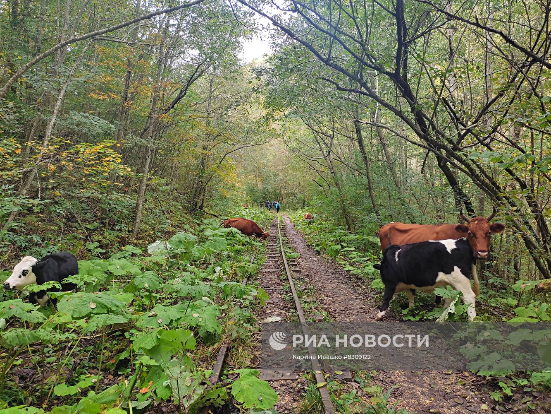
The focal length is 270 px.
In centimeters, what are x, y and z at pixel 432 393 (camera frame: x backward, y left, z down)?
(-300, -177, 210)

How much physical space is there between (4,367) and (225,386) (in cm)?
218

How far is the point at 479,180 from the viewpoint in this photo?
472 centimetres

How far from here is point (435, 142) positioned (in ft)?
16.9

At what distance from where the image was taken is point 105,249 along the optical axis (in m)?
7.87

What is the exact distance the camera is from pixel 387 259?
494 centimetres

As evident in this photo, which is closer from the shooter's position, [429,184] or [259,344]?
[259,344]

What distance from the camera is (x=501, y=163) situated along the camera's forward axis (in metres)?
3.35

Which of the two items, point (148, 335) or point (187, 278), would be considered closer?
point (148, 335)

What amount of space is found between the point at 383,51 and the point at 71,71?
7.85 meters

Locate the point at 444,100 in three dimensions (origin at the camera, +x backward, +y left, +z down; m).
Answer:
(-5.06, -3.21, -2.02)

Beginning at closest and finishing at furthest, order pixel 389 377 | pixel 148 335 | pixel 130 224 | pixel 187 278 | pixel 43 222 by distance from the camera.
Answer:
pixel 148 335, pixel 389 377, pixel 187 278, pixel 43 222, pixel 130 224

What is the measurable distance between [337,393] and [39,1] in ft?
47.2

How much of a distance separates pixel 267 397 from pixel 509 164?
3.57m

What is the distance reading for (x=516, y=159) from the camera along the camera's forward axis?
3094 millimetres

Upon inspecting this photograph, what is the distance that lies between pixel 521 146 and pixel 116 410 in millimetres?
9073

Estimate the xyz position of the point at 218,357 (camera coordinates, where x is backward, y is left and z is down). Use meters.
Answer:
(-3.35, 0.72, 1.89)

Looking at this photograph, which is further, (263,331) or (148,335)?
(263,331)

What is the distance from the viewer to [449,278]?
4178mm

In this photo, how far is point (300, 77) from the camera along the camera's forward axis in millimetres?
6898

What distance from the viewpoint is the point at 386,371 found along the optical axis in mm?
3413

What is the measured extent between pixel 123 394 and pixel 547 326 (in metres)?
4.77

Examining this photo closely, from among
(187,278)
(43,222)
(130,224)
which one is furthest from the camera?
(130,224)
